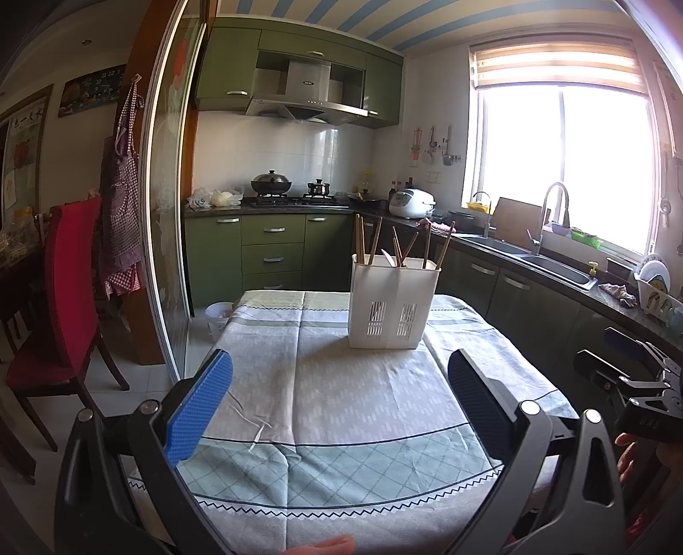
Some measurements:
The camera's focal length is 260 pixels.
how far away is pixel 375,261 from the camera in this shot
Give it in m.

0.441 metres.

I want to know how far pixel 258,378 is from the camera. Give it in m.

0.354 metres.

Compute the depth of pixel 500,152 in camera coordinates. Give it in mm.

1416 millimetres.

